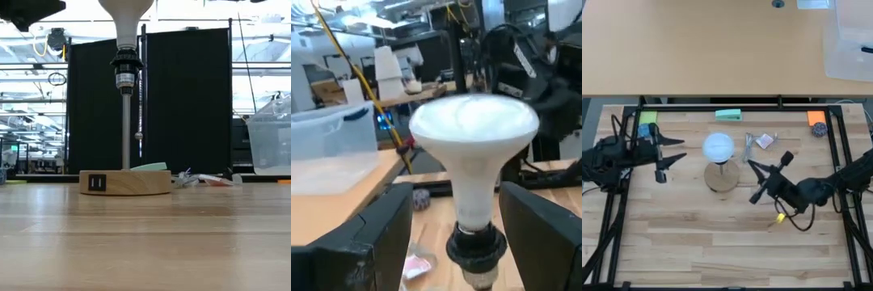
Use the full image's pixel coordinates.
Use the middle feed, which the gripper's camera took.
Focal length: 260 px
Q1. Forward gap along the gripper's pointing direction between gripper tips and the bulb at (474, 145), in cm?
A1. 6.0cm

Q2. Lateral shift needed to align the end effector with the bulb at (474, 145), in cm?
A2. right: 1.4cm

